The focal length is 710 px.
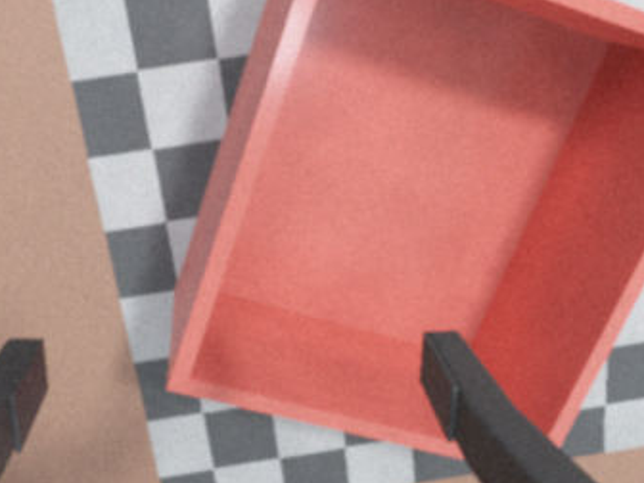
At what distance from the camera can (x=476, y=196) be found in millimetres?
357

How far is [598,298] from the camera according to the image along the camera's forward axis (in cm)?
30.3

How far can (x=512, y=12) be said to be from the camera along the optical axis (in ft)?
1.07

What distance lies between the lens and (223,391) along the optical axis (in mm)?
279

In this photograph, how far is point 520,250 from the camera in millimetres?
367

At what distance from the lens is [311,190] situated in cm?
34.2

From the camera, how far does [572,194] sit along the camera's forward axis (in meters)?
0.34

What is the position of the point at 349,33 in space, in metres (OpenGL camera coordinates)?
(0.012, 0.094, -0.317)

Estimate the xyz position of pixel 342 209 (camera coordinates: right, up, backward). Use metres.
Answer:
(0.009, 0.016, -0.348)

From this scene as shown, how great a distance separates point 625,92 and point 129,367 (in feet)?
0.88

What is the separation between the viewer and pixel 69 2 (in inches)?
11.58
